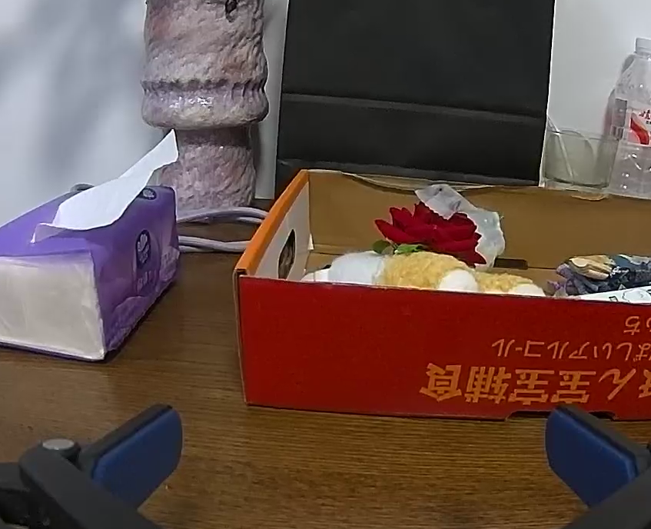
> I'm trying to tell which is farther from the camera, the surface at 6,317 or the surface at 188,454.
the surface at 6,317
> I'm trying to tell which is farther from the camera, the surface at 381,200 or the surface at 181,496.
the surface at 381,200
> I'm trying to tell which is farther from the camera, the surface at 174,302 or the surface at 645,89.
the surface at 645,89
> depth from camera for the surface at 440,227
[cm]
29.6 centimeters
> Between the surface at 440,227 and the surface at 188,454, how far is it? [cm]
16.9 centimeters
